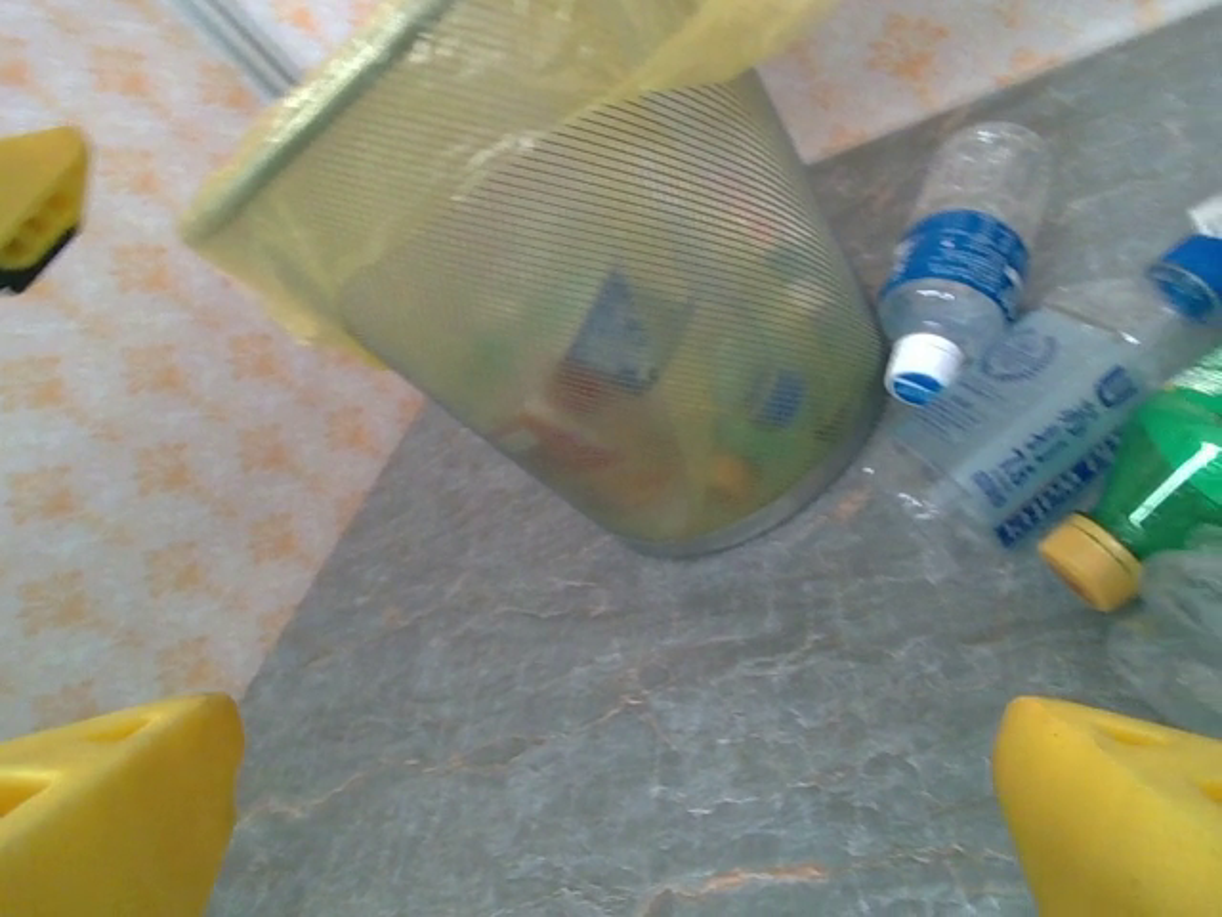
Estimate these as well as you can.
Q1. If someone looks at this photo as it is, which side, left or right, should they search for the bottle seen at (951, 295)?
(A) left (B) right
A1. (B)

Q2. If the blue cap seen at (1186, 272) is struck on the side facing toward the bottle seen at (951, 295), which way does it get knocked from the camera's view, right or left?
(A) left (B) right
A2. (B)

Q3. Would taping a card over the left half of the image leave the blue cap seen at (1186, 272) mostly uncovered?
(A) no (B) yes
A3. (B)

